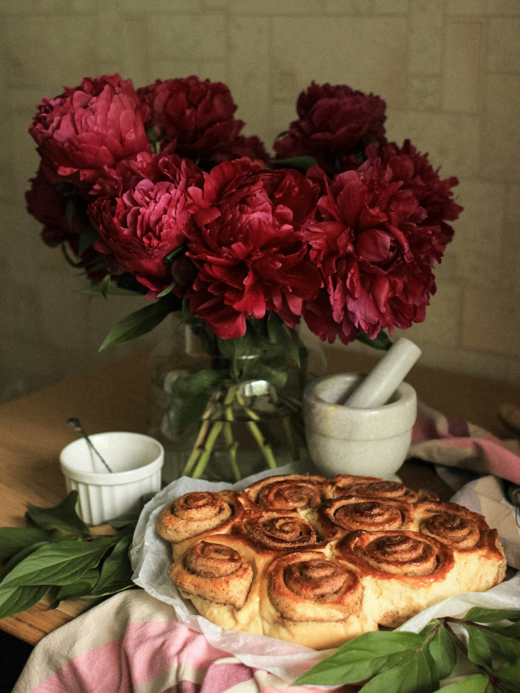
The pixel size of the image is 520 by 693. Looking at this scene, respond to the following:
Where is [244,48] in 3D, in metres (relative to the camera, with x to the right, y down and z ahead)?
(-0.03, -0.50, 1.19)

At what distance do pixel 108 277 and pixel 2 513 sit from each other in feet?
0.85

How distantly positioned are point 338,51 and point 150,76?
395mm

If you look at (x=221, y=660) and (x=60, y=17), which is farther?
(x=60, y=17)

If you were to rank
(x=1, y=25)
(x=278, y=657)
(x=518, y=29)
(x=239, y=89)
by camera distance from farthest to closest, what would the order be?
(x=1, y=25) > (x=239, y=89) > (x=518, y=29) > (x=278, y=657)

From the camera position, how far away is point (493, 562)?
0.52 meters

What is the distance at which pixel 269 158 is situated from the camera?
792 mm

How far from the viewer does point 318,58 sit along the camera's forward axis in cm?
112

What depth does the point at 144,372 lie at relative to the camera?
1073mm

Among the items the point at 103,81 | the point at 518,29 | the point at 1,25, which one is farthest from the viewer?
the point at 1,25

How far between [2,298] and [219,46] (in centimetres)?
83

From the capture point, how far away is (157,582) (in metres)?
0.54

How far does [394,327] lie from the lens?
2.15 ft

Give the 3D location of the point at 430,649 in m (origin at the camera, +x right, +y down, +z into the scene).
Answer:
(0.11, 0.19, 0.45)

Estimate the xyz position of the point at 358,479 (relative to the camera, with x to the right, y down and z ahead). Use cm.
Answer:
(9, 12, 62)

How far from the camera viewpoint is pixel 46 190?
2.34 ft

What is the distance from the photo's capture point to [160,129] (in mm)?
664

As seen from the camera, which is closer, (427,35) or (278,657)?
(278,657)

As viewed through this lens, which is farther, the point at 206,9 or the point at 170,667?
the point at 206,9

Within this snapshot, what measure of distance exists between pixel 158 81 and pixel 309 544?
1.48 feet

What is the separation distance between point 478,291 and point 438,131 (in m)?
0.24

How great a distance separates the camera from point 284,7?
1129 millimetres

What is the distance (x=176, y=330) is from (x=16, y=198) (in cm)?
100
